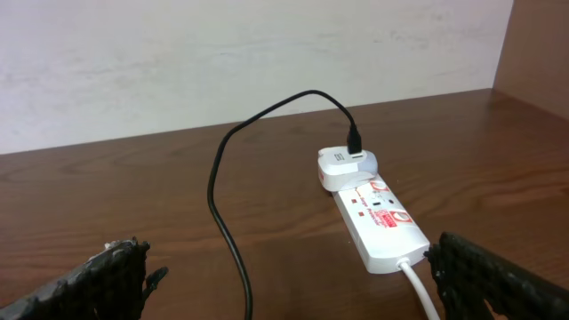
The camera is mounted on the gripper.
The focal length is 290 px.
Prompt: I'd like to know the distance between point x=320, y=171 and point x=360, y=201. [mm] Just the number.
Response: 59

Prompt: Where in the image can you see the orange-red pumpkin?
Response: no orange-red pumpkin visible

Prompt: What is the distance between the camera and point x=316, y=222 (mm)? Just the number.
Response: 339

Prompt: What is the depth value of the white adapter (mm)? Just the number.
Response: 333

